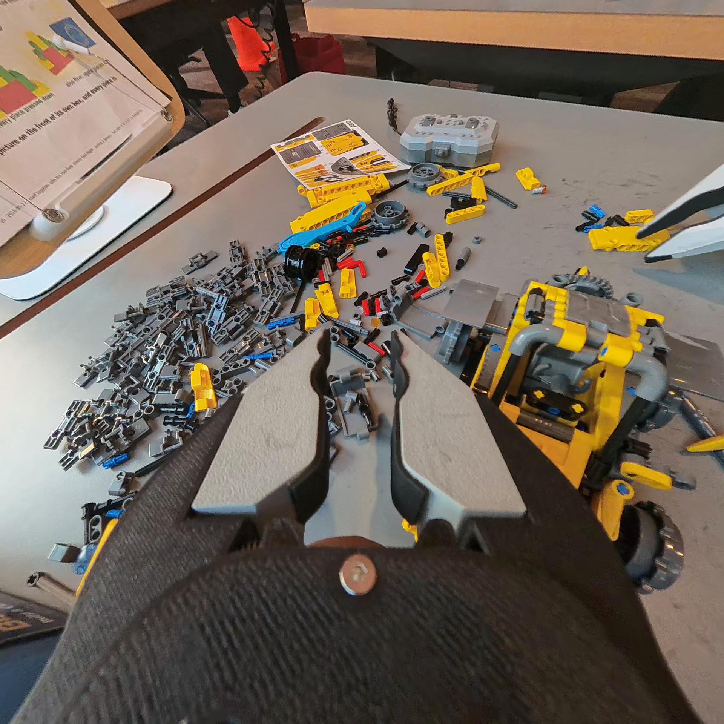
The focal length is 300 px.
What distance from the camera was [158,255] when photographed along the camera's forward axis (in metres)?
0.34

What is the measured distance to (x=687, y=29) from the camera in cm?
31.7

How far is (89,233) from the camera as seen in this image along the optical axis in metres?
0.37

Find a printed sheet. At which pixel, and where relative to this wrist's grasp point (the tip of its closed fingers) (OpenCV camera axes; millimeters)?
(59, 117), offset (-278, -209, 126)

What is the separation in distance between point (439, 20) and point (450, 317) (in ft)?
1.74

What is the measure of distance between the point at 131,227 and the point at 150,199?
5.1cm

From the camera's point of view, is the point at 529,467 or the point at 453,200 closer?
the point at 529,467

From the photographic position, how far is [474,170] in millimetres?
340

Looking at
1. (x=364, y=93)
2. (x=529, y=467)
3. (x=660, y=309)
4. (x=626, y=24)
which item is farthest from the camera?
(x=364, y=93)

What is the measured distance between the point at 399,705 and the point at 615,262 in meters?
0.33

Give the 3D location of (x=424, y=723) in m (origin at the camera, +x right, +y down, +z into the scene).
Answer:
(0.008, 0.044, 0.037)

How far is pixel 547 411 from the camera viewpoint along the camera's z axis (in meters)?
0.14

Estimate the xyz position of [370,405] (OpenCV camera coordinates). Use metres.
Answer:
(0.006, 0.031, 0.215)

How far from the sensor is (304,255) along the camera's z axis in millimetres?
265

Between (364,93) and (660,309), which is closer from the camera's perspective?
(660,309)

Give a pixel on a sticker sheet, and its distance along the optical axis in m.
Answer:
(337, 157), 0.405 m

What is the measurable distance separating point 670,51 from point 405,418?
54.3cm

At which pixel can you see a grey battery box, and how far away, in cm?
[450,137], 33.4 cm

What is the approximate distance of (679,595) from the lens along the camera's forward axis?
147 millimetres

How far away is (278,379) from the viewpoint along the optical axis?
0.327 ft
